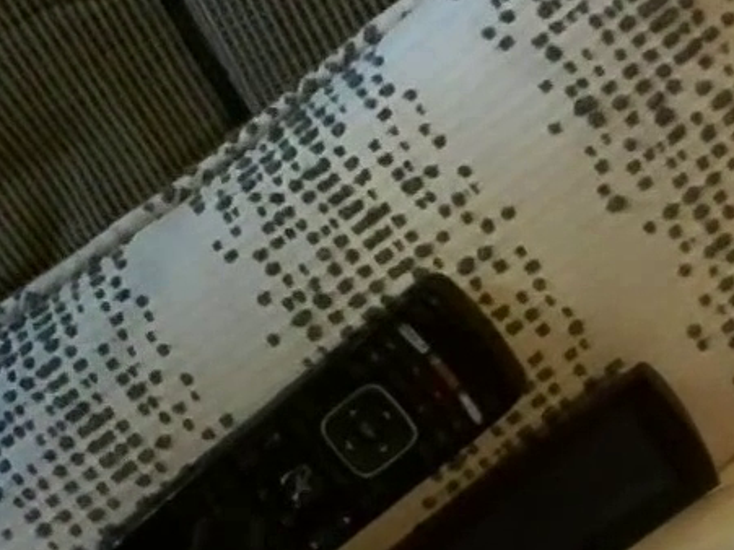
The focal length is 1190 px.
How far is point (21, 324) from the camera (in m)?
0.437
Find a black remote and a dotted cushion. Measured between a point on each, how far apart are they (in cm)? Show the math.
Black remote: at (365, 425), depth ≈ 39.6 cm
Dotted cushion: at (575, 140), depth ≈ 40.4 cm
Difference across the image ≈ 12.0 cm
Depth difference = 40.4 - 39.6 = 0.8 cm
Straight-line distance = √(difference across the image² + depth difference²) = √(12.0² + 0.8²) = 12.0 cm
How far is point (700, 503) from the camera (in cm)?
44.2
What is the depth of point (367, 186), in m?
0.409
